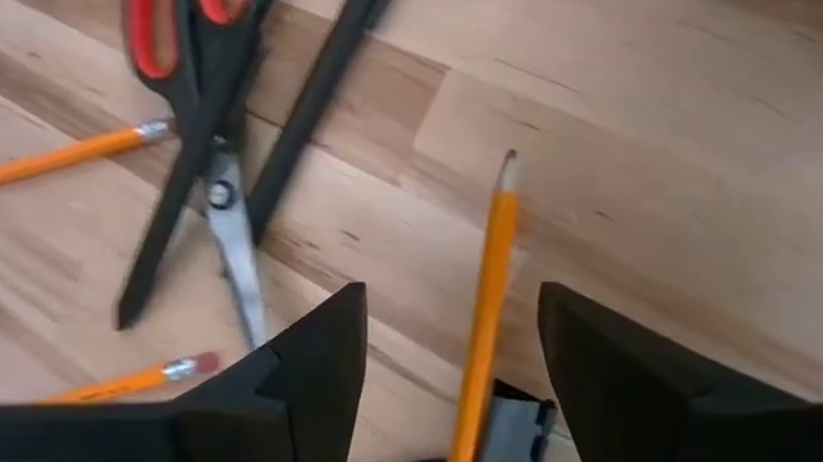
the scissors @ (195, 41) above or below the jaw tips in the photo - above
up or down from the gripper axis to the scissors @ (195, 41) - up
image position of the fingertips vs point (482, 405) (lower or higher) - higher
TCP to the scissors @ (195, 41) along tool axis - 0.089 m
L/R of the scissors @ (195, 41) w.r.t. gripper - left
